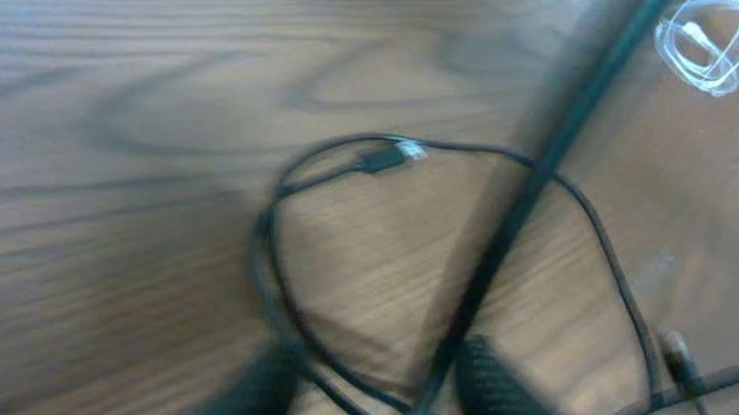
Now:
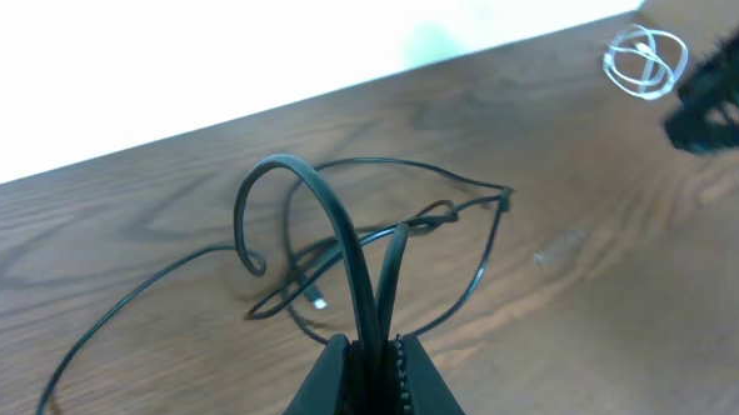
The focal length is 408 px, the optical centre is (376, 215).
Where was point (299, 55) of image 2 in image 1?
out of view
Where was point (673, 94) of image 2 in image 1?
[726, 87]
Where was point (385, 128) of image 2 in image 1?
[397, 56]
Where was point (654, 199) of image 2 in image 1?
[736, 216]
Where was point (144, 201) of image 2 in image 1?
out of view
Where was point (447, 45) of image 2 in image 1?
out of view
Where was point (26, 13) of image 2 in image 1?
out of view
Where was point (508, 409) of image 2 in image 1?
out of view
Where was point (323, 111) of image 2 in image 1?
[296, 9]
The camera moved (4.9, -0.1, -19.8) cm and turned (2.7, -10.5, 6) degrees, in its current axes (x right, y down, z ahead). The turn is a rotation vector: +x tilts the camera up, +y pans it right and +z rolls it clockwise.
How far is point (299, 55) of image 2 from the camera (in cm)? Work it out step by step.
Same point in image 1: out of view, so can't triangulate
Depth ≈ 45.3 cm
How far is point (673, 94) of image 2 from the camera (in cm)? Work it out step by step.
Same point in image 1: (726, 87)
Lens distortion: small
Without the rotation = (726, 87) rotated by (-2.7, 10.5, -6) degrees = (854, 38)
Disparity in x = 854 - 673 = 181 px
Pixels from centre = 854 - 376 = 478 px
Depth = (focal length × move right - pixels from centre × move ahead) / disparity = (408 × 4.9 - 478 × (-19.8)) / 181 = (1999.2 - (-9464.4)) / 181 = 11463.6 / 181 = 63.3 cm
